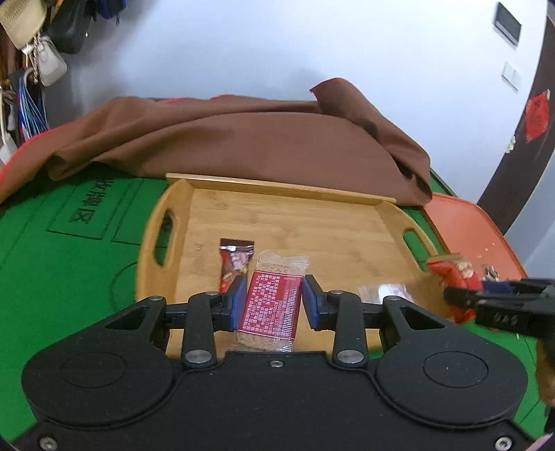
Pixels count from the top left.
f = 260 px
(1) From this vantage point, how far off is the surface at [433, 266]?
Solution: From the lens, the surface at [433, 266] is about 237 millimeters away.
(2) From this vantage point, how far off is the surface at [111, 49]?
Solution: From the lens, the surface at [111, 49] is about 617 millimeters away.
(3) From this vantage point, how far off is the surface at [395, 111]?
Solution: From the lens, the surface at [395, 111] is about 871 millimeters away.
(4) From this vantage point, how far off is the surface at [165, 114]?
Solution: From the lens, the surface at [165, 114] is about 354 millimeters away.
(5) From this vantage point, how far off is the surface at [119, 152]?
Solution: From the lens, the surface at [119, 152] is about 321 millimeters away.
